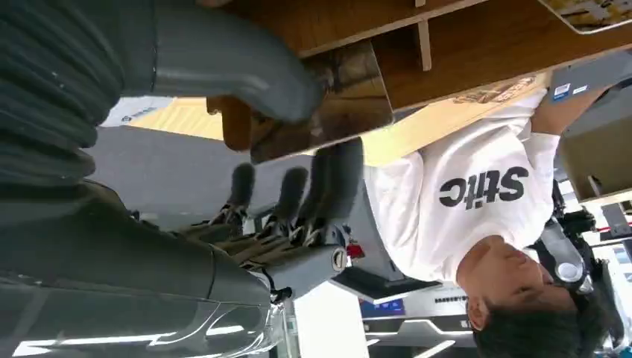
Is point (502, 181) farther from the camera than point (549, 338), or is it the other way around?
I think point (502, 181).
What's the camera depth reading for point (505, 209)? Roughly is fine.
Estimated at 71 centimeters.
So how far away from us is point (467, 285) in this picture? Roughly is fine.
Close to 68 centimeters.
is point (531, 142) further away than 100 centimeters from cam
Answer yes or no.
No.
Tell me how far into the scene point (471, 251) sits, measured from the camera. Roughly is fine.
Somewhere near 70 centimeters.
What's the distance from my viewpoint to point (488, 230)? Roughly is fine.
About 70 centimeters from the camera.
